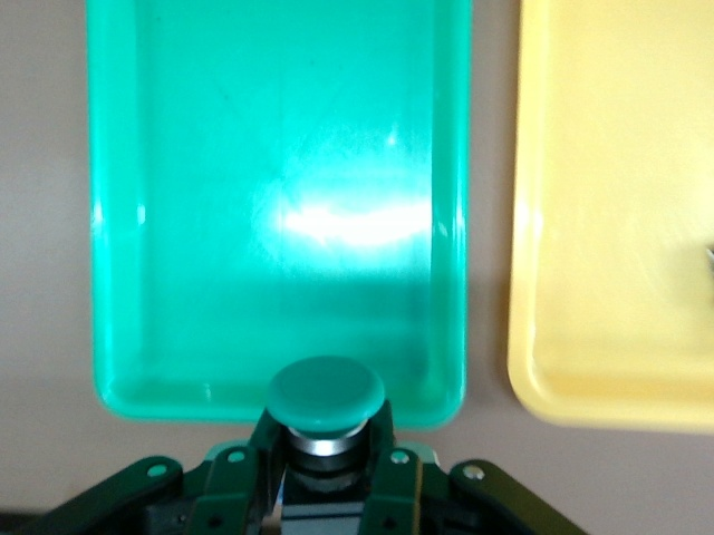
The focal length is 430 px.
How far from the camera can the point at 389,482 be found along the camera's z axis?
0.343ft

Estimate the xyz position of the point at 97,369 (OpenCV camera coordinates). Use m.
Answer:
(-0.181, 0.069, 0.295)

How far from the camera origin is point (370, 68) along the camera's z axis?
11.75 inches

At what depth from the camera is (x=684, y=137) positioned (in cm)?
28.7

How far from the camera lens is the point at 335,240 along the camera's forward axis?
305 mm

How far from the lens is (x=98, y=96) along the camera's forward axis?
0.953 feet

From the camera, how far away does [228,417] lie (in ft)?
0.96

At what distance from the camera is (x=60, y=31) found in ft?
1.02

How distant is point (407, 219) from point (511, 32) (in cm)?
14.5

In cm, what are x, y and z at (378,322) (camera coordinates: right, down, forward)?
(1.3, 3.8, 30.5)

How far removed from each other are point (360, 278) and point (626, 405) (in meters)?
0.19

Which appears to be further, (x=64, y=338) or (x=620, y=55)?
(x=64, y=338)

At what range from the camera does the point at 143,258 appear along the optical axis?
0.31 meters

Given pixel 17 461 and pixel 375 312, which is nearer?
pixel 375 312

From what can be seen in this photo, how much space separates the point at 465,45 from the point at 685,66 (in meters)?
0.15

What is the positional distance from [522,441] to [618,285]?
0.13 meters

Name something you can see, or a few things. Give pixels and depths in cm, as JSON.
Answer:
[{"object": "green button", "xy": [327, 395], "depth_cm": 13.6}]

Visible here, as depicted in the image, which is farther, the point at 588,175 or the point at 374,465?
the point at 588,175
